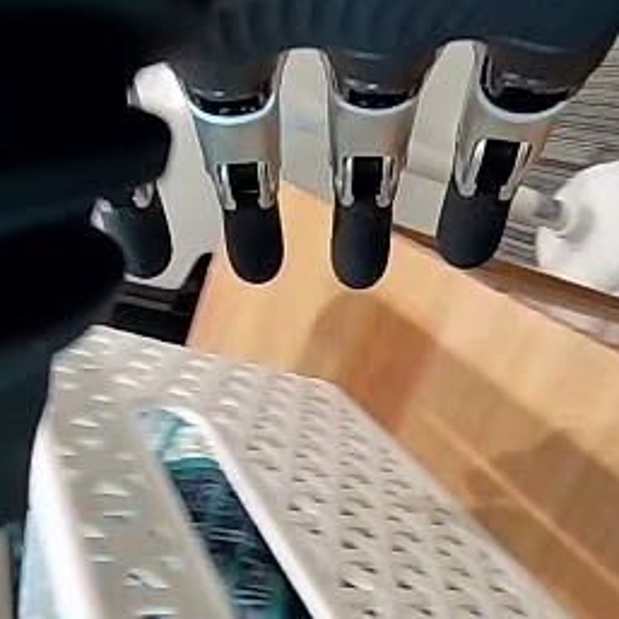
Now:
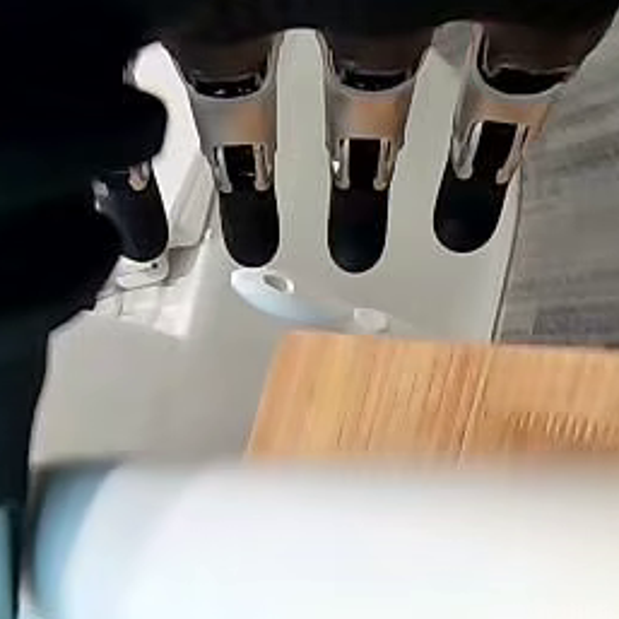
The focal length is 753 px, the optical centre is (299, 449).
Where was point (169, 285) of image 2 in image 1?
hidden
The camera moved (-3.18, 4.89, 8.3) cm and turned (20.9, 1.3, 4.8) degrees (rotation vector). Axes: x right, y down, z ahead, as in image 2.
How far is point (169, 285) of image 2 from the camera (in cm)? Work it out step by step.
Same point in image 1: hidden, so can't triangulate
Estimated depth ≈ 62.8 cm
